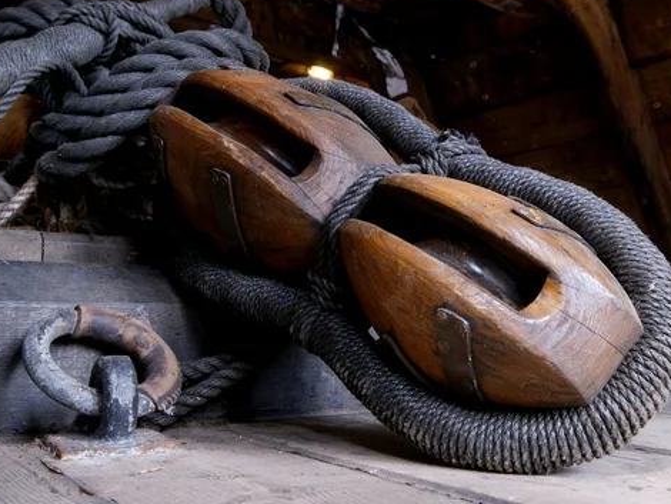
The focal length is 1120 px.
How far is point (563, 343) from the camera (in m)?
1.089
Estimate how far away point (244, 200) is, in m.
1.328
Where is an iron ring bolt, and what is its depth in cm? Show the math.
Location: (113, 336)
Edge pixels: (23, 344), (180, 374)
Apparent size = sqrt((180 - 23)^2 + (374 - 344)^2) = 160 px
Actual size ≈ 17.8 cm
Distance from the camera = focal length * actual size / apparent size = 1120 * 17.8 / 160 = 124.6 cm
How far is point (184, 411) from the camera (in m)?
1.326
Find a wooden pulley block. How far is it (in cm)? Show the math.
Location: (486, 294)
Edge pixels: (351, 220), (617, 366)
Apparent size = sqrt((617 - 351)^2 + (366 - 220)^2) = 303 px
Actual size ≈ 30.6 cm
Distance from the camera = focal length * actual size / apparent size = 1120 * 30.6 / 303 = 113.1 cm
